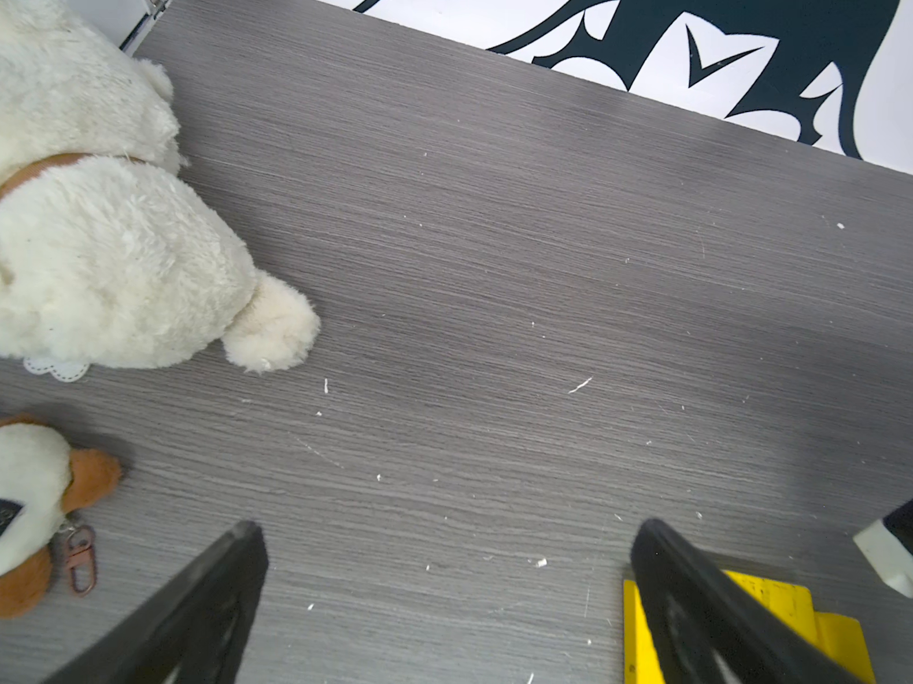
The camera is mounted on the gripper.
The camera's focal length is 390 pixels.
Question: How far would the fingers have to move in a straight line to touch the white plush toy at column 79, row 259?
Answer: 200 mm

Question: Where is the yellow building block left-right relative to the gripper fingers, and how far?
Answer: 247 mm to the right

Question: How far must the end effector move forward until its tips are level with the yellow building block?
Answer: 72 mm

